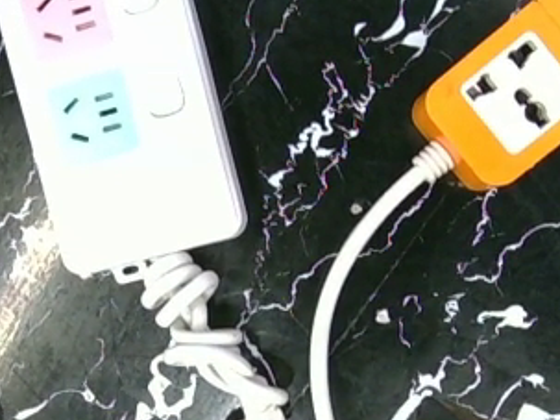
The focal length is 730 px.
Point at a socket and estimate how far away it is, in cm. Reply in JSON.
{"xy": [65, 10], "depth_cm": 29.0}
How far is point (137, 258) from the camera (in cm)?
30.1
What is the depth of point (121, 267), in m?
0.325
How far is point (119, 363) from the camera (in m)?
0.339
